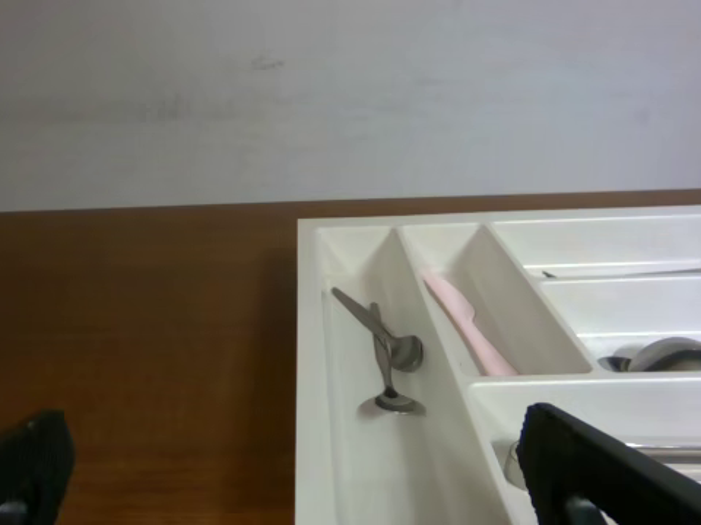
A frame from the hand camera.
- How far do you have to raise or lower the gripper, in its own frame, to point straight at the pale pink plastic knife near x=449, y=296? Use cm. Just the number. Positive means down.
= +13.4
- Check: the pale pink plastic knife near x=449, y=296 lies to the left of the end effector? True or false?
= False
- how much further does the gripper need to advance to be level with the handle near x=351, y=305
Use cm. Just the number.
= 27.7
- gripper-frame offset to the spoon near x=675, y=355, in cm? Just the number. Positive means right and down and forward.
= [+26.0, +12.7, +19.3]
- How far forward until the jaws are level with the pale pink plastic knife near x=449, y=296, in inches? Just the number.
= 11.2
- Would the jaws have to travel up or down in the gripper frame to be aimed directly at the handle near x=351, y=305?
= down
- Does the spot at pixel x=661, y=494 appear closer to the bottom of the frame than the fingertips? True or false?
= True
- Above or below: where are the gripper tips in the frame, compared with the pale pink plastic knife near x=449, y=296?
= Below
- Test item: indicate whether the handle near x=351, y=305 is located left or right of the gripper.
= right
